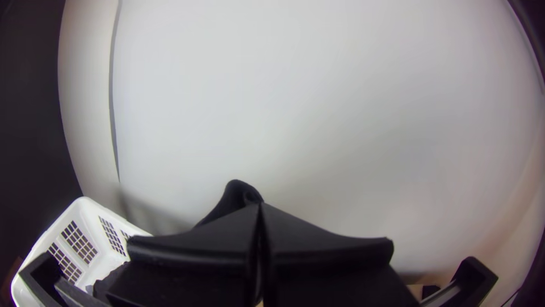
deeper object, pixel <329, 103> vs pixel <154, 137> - Pixel <154, 137>.
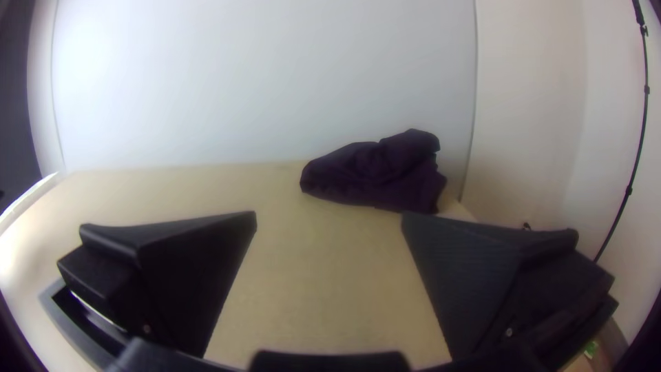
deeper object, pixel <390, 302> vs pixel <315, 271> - Pixel <315, 271>.
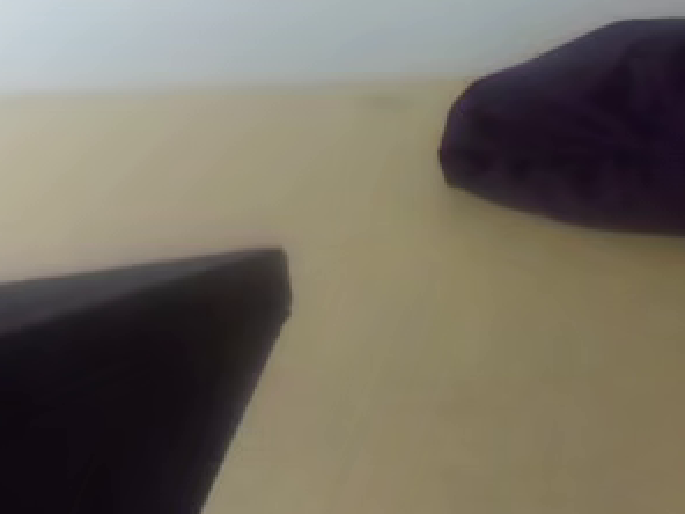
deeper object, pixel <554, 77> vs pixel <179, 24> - Pixel <179, 24>.
